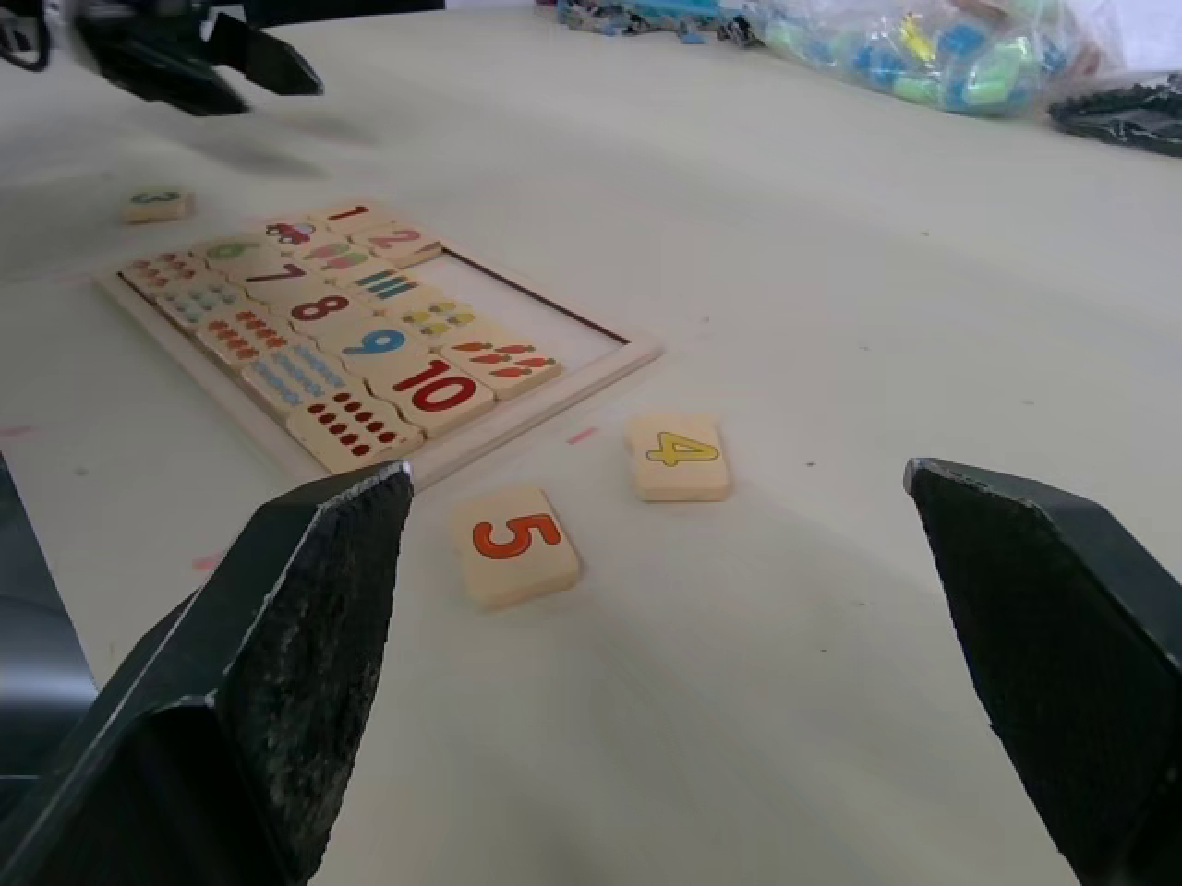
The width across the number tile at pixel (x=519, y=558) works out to 2.7 cm.
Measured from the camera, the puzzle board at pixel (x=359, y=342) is 25.4 cm away.
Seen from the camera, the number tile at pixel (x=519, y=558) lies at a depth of 17.9 cm.
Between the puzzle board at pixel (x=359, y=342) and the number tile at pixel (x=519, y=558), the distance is 11.7 cm.
